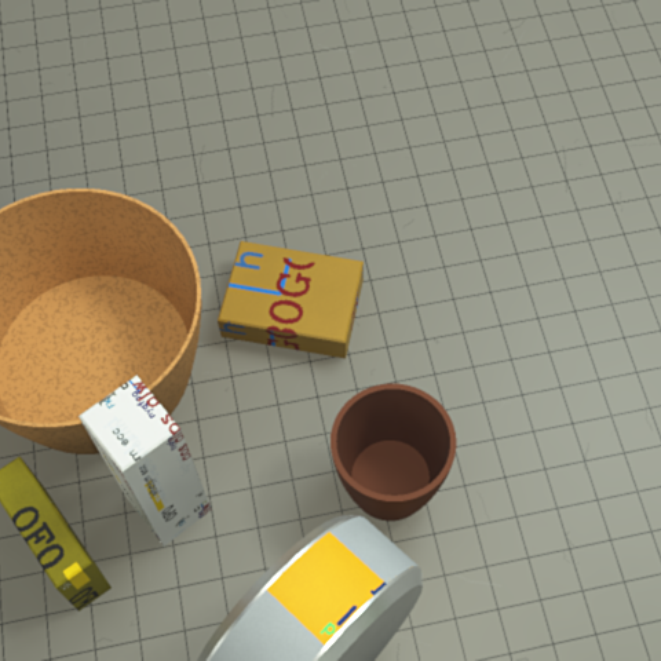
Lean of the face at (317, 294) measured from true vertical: 90°
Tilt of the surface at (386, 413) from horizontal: 82°
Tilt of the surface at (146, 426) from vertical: 90°
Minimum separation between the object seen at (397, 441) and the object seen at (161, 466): 4.9 centimetres
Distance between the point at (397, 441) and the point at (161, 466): 10.9 centimetres
